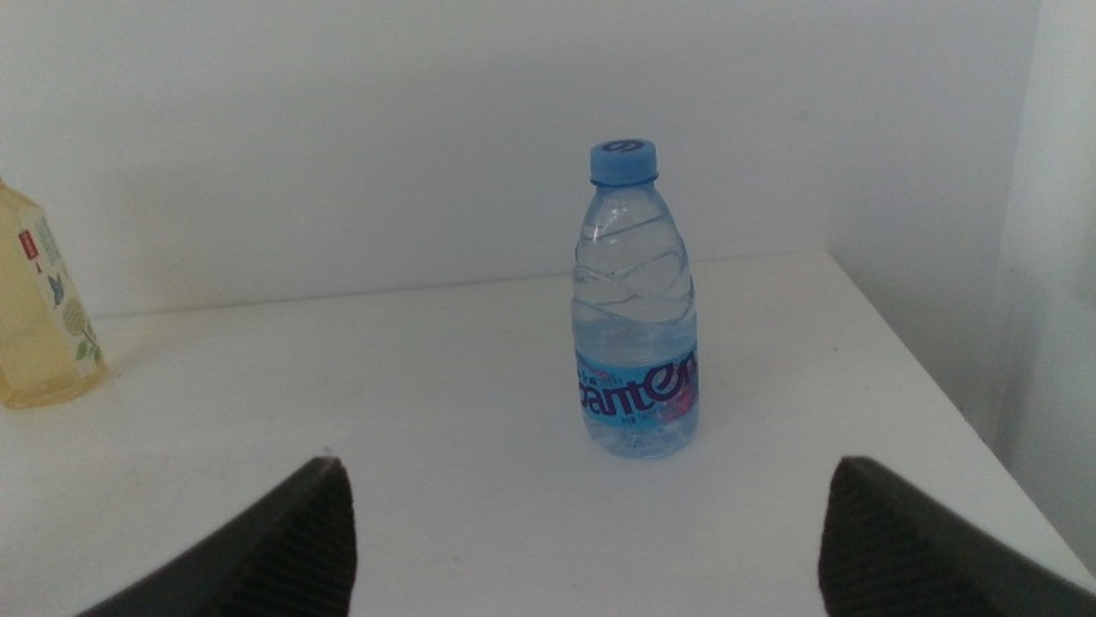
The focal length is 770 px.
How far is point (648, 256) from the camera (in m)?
0.364
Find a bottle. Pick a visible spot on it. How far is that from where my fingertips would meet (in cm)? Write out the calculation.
Where the fingertips would meet: at (591, 513), depth ≈ 11.9 cm
Bottle: at (634, 311), depth ≈ 37.2 cm
Ahead = object depth − fingertip depth = 37.2 − 11.9 = 25.3 cm
Right of the fingertips ≈ 3.5 cm
Down from the fingertips ≈ -3.0 cm
Distance = √(ahead² + right² + down²) = √(25.3² + 3.5² + (-3.0)²) = 25.7 cm
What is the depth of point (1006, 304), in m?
0.626
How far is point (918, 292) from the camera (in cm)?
65.2
